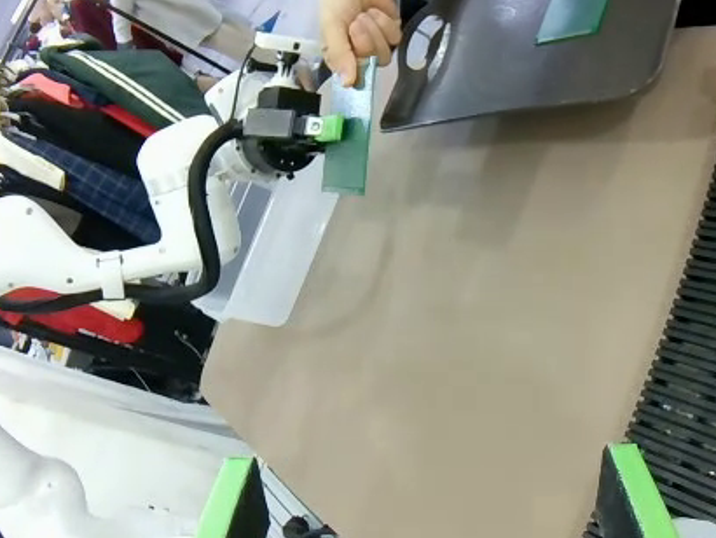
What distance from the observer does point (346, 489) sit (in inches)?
26.49

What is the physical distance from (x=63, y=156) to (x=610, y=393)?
5.029 ft

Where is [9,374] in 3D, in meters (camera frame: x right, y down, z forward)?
(-1.014, 0.294, 1.623)

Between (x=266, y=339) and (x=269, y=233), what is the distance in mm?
183

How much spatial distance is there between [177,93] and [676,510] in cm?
159.8

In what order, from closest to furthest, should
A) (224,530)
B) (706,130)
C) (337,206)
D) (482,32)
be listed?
(224,530) → (706,130) → (482,32) → (337,206)

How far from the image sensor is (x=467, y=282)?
2.090 ft

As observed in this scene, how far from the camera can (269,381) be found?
886 mm

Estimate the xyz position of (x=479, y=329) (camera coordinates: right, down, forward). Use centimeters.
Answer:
(11.6, 5.8, 59.9)

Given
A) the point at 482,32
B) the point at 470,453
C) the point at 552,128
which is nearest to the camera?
the point at 470,453

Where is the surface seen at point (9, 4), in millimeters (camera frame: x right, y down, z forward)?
(-2448, -1818, 3658)

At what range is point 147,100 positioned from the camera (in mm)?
1567

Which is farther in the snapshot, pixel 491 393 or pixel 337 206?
pixel 337 206

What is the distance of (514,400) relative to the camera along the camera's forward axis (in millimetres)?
535

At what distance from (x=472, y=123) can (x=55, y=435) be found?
1.564m

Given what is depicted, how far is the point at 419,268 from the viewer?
0.704m

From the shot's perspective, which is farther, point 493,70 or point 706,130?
point 493,70

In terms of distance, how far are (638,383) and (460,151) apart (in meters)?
0.371

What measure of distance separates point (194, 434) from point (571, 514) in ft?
5.910

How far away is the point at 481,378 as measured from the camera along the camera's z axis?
0.574 m

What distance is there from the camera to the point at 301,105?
25.02 inches

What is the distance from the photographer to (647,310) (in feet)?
1.502

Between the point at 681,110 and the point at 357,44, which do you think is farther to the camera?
the point at 357,44
